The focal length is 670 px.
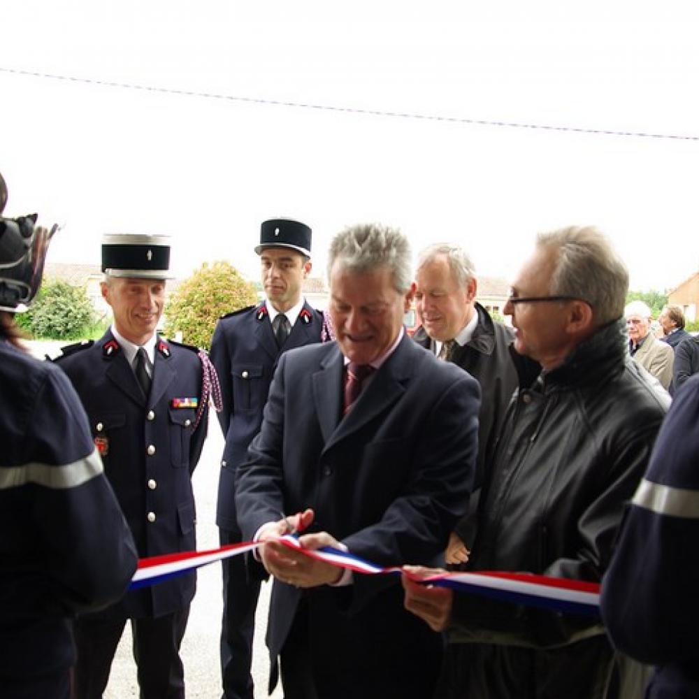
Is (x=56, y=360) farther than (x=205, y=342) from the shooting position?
No

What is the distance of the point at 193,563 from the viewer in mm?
2072

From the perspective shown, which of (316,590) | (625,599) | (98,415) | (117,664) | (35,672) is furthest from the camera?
(117,664)

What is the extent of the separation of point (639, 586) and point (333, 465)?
2.96 ft

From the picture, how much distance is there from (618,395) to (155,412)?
1.91 metres

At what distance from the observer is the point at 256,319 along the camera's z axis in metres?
3.78

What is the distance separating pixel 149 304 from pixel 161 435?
0.57 metres

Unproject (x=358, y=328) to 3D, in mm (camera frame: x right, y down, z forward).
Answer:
(27, -62, 1931)

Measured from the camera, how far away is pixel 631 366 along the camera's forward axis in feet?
6.10

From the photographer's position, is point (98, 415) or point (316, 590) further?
point (98, 415)

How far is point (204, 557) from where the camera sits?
211 centimetres

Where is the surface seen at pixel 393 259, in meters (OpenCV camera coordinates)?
(0.13, -0.25, 1.89)

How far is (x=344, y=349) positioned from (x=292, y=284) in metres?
1.83

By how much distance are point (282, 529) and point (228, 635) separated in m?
1.69

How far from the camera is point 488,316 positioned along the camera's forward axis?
318 cm

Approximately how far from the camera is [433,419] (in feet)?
6.30

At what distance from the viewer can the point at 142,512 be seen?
279 cm

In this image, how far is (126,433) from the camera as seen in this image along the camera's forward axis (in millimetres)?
2793

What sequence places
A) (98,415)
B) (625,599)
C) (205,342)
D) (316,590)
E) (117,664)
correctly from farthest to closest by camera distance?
(205,342), (117,664), (98,415), (316,590), (625,599)

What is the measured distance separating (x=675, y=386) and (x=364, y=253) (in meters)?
6.54

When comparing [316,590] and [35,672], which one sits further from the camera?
[316,590]

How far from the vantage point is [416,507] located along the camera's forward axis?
1.84 metres

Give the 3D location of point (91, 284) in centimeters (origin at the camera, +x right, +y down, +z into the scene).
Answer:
(-858, -215, 2214)
